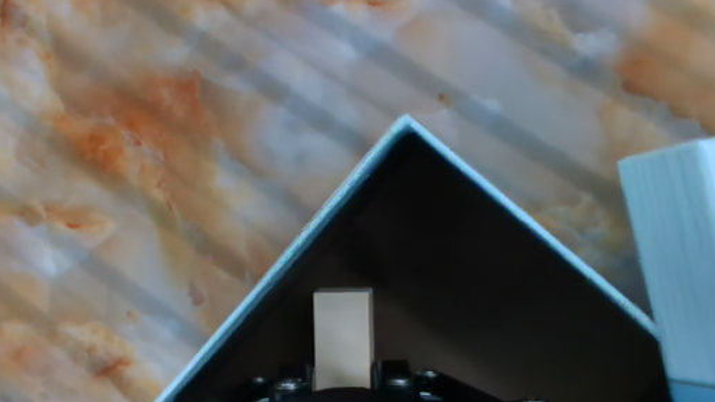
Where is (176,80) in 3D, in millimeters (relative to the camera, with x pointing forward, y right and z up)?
(302, -87, 58)

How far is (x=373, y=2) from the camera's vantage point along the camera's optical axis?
28.7 centimetres

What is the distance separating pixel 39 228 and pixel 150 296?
0.220 feet

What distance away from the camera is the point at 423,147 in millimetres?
279

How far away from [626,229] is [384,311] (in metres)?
0.11

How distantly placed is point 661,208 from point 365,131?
0.14 m

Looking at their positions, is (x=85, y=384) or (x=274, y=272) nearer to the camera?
(x=274, y=272)

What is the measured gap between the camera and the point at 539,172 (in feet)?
0.90

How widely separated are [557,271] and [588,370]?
0.04 m

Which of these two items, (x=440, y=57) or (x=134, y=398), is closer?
(x=440, y=57)

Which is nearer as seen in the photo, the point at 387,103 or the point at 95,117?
the point at 387,103

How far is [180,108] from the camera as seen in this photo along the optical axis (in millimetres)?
302

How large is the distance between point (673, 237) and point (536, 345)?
0.337 feet

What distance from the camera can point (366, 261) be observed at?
0.931 ft

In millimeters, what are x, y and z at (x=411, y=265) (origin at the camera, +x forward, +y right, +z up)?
(281, 24, -29)

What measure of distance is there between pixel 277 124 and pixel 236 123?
20 mm

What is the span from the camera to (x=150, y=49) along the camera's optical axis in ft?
1.00

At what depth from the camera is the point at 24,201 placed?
0.31m

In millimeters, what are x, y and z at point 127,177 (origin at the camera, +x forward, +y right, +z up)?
(306, -112, 11)

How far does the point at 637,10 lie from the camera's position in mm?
269

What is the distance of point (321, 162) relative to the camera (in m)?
0.29
